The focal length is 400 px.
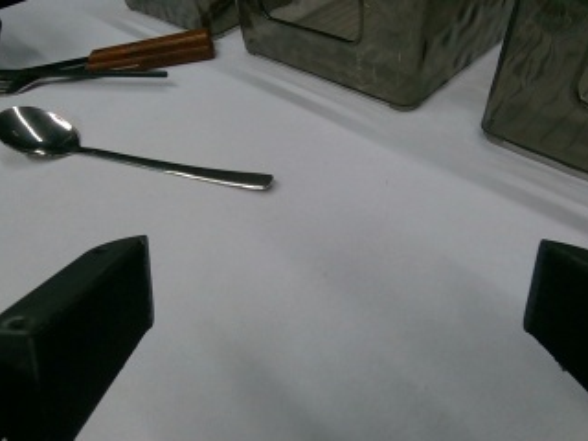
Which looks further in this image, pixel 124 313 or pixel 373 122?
pixel 373 122

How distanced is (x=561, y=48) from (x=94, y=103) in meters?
0.275

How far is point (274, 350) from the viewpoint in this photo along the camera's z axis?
0.142 m

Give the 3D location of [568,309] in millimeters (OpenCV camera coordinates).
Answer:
(52, 17, 75)

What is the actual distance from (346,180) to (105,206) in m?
0.123

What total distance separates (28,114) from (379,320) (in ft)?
0.782

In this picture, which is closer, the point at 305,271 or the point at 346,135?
the point at 305,271

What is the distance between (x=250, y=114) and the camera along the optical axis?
0.243 meters

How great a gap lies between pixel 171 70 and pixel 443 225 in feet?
0.758

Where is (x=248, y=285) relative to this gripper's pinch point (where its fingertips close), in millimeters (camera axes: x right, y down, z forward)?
(-28, 20, 49)

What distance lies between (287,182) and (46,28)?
13.97 inches

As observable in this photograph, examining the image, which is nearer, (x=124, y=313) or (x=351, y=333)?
(x=124, y=313)

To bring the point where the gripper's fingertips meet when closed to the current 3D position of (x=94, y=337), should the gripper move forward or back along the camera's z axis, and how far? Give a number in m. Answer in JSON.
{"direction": "back", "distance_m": 0.040}

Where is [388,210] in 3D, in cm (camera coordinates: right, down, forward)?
(4.2, -0.4, 17.7)

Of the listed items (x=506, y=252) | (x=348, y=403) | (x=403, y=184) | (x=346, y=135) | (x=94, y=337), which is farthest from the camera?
(x=346, y=135)

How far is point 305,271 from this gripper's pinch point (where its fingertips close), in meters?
0.052

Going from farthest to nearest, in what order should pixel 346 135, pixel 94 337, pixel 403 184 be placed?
pixel 346 135, pixel 403 184, pixel 94 337

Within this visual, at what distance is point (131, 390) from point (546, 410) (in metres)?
0.133

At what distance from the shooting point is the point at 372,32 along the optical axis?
0.208 metres

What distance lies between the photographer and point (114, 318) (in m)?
0.078

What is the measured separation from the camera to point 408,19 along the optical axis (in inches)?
7.54

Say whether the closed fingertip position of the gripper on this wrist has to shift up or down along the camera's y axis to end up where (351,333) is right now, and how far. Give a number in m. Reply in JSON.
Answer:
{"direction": "down", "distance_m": 0.034}

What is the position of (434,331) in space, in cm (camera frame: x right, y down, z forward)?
(4.9, 3.9, 13.8)

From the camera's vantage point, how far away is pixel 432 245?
162 mm

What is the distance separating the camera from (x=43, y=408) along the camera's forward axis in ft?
0.197

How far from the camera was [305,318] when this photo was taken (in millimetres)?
148

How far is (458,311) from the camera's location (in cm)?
14.2
